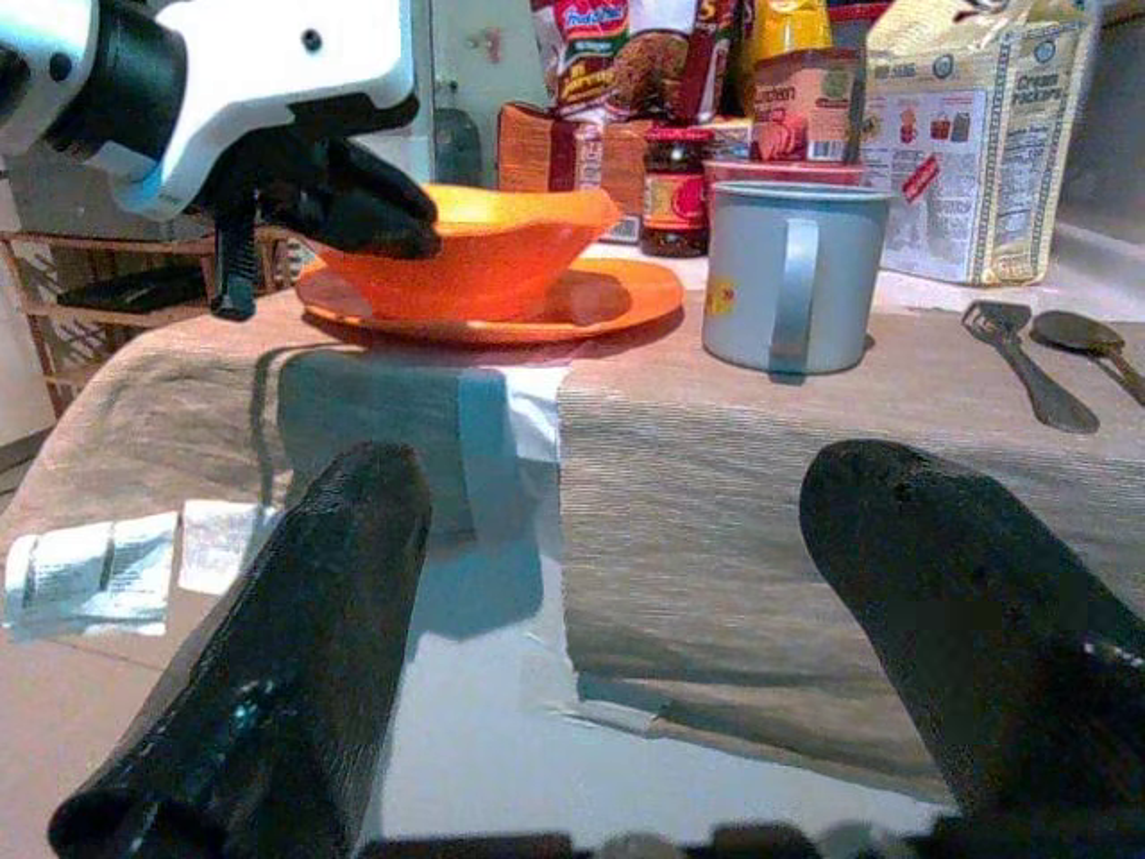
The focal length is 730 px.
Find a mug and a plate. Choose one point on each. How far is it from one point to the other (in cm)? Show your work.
Mug: at (797, 249), depth ≈ 29.5 cm
Plate: at (605, 296), depth ≈ 40.0 cm
Offset in the image plane ≈ 7.3 cm
Depth offset = 40.0 - 29.5 = 10.5 cm
Distance = √(offset in the image plane² + depth offset²) = √(7.3² + 10.5²) = 12.8 cm
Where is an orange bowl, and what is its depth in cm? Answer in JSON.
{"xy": [494, 267], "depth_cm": 31.7}
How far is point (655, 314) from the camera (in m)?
0.37
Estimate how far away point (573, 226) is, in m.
0.33
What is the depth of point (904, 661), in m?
0.09
